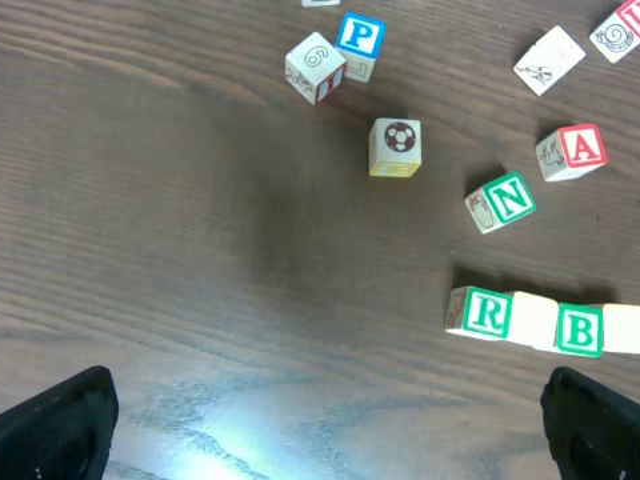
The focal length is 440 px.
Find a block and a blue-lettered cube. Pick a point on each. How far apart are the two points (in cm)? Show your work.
Block: pixel (552, 58), depth: about 30.7 cm
Blue-lettered cube: pixel (363, 28), depth: about 29.7 cm
Offset across the image: about 13.7 cm
Depth offset = 30.7 - 29.7 = 1.0 cm
Straight-line distance = sqrt(offset across the image^2 + depth offset^2) = sqrt(13.7^2 + 1.0^2) = 13.7 cm
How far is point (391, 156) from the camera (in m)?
0.281
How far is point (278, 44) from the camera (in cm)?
32.3
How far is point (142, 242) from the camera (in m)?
0.288
